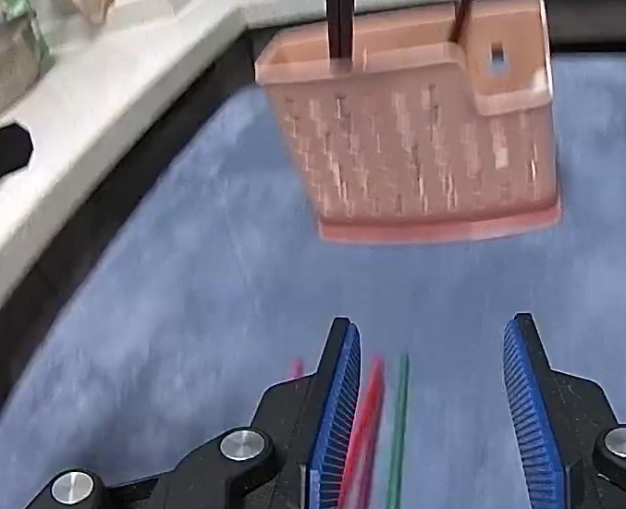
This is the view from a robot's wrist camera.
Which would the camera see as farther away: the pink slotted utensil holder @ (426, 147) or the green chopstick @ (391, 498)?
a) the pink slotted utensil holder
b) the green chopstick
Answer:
a)
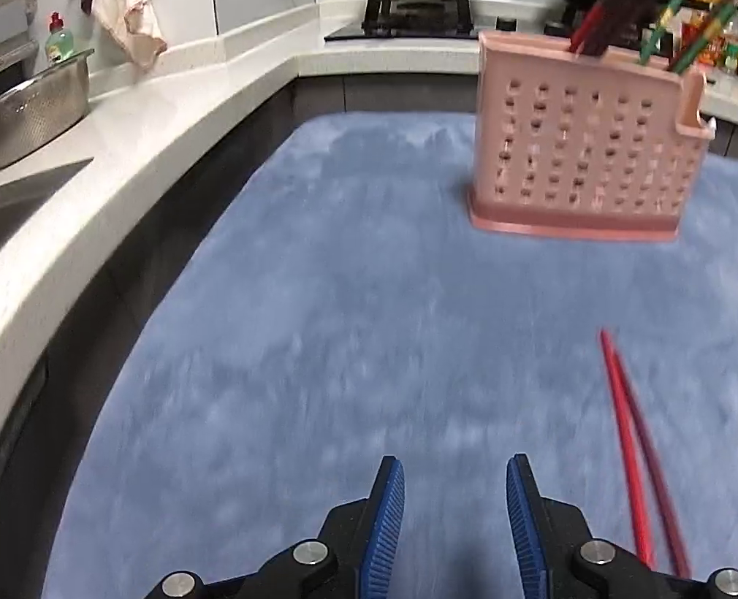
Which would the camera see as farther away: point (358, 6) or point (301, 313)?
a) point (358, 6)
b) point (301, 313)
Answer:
a)
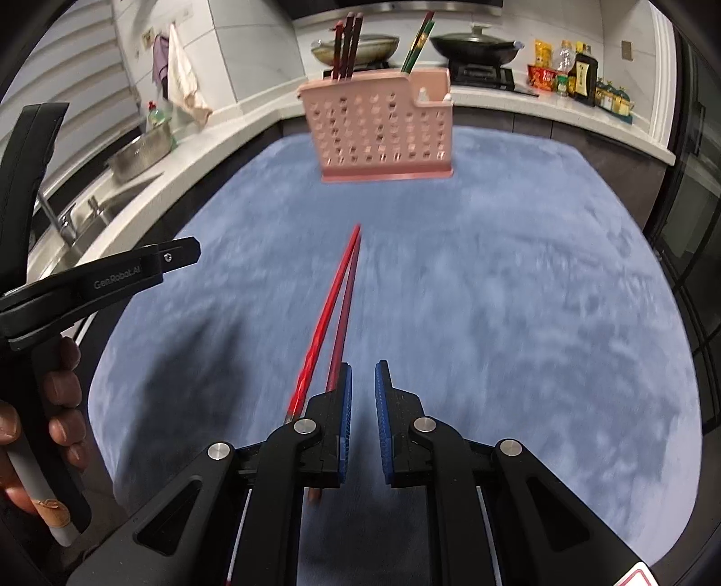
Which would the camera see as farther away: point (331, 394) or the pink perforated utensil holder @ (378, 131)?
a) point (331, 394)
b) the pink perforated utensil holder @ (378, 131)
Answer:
b)
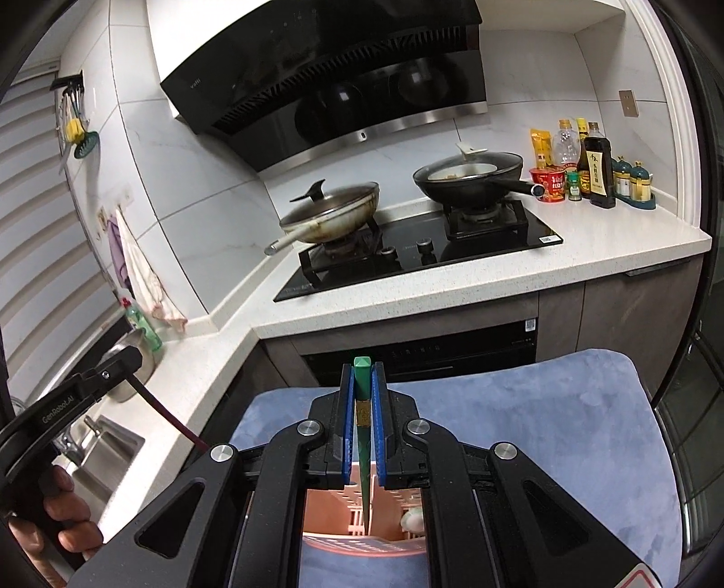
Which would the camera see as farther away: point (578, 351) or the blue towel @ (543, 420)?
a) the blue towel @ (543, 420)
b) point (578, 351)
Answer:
b)
